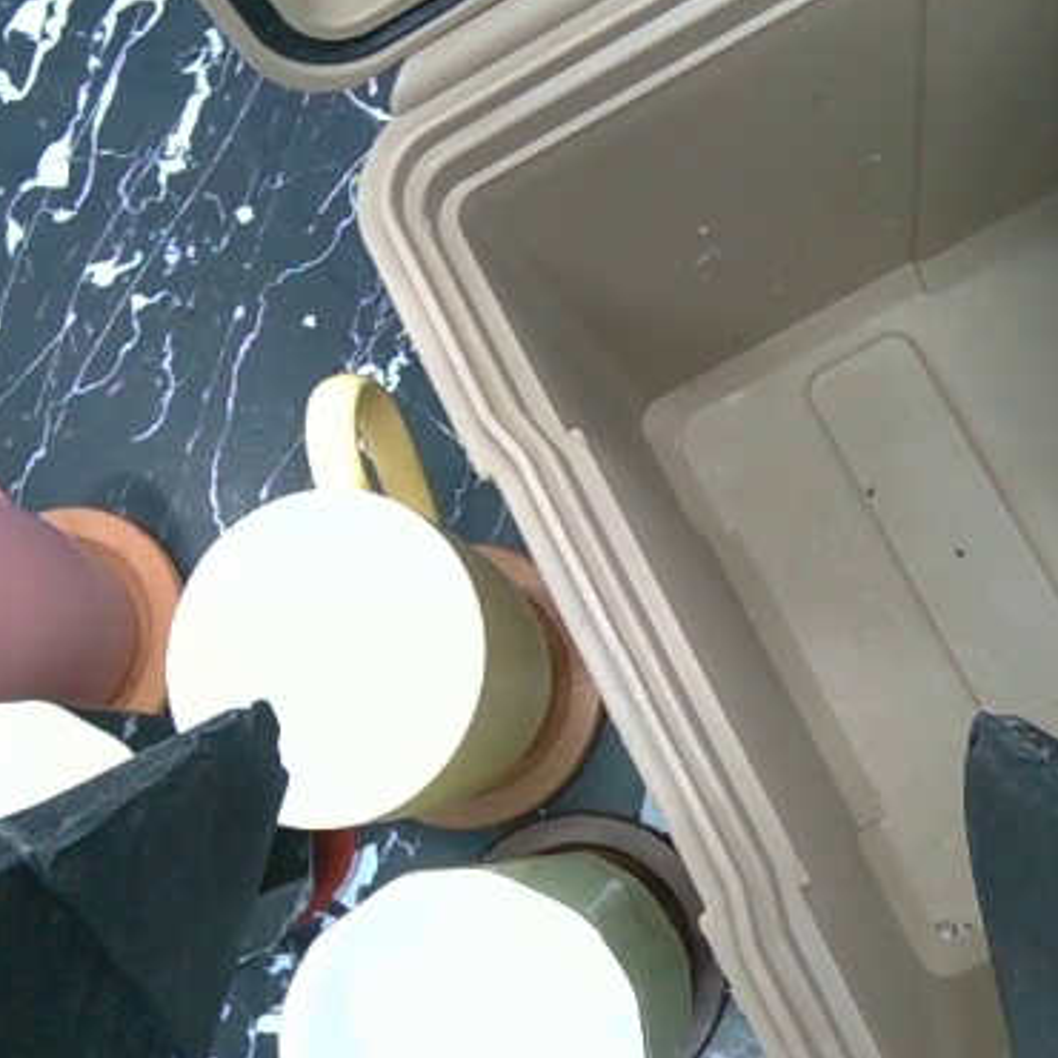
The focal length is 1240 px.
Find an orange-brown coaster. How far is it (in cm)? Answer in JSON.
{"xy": [141, 564], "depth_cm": 41.7}
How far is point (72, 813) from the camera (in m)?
0.11
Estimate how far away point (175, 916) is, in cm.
11.9
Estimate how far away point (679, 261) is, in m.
0.31
